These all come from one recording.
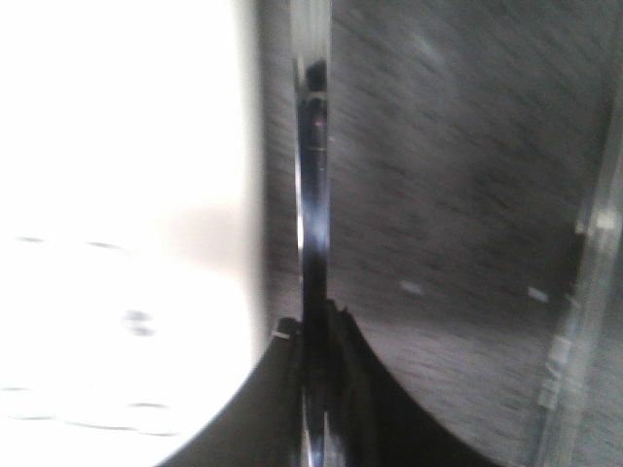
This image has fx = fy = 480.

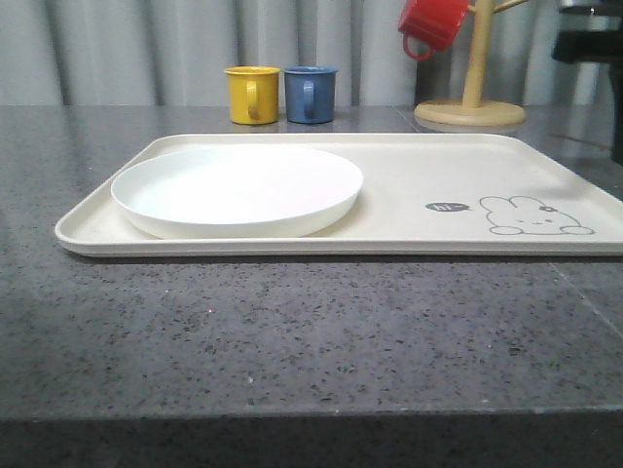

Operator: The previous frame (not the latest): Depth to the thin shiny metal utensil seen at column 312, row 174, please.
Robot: Estimated at 14.1 centimeters.
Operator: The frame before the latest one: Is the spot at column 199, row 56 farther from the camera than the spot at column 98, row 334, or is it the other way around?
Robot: The spot at column 98, row 334, it's more distant.
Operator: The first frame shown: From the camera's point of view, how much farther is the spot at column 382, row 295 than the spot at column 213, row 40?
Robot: My estimate is 2.2 centimeters.
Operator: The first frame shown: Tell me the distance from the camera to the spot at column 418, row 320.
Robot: The depth is 15.8 centimeters.
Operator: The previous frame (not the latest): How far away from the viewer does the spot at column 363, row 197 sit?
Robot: Approximately 14.7 centimeters.
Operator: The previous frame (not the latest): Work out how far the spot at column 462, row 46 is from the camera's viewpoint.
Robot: It's roughly 13.4 centimeters from the lens.
